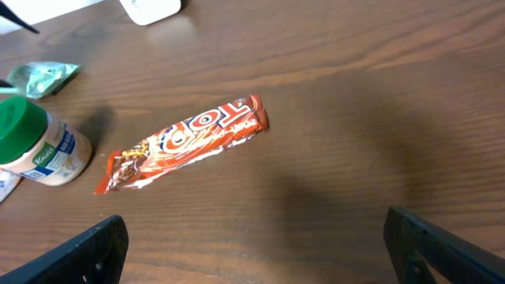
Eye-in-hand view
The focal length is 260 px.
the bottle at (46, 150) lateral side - Left
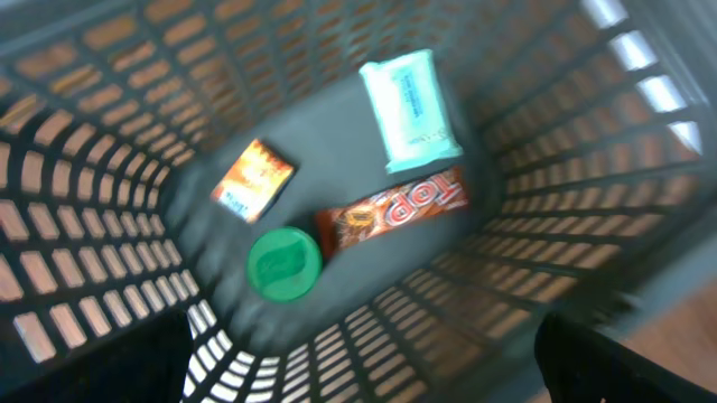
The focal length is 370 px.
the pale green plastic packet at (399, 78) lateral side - Right
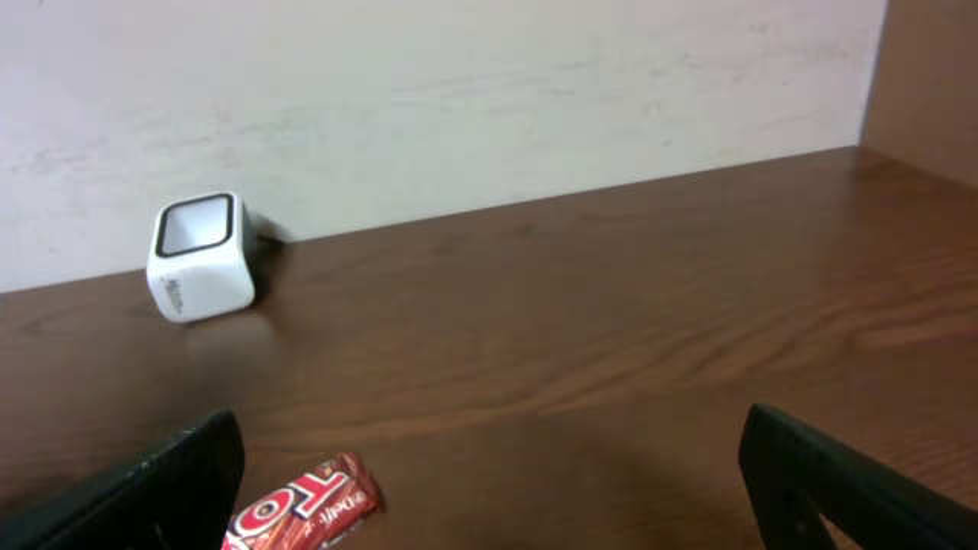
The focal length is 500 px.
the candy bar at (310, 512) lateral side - Left
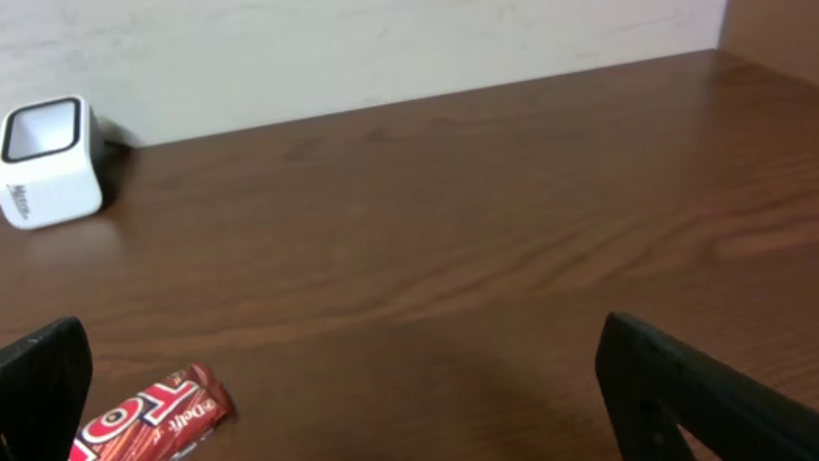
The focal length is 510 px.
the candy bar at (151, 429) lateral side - Left
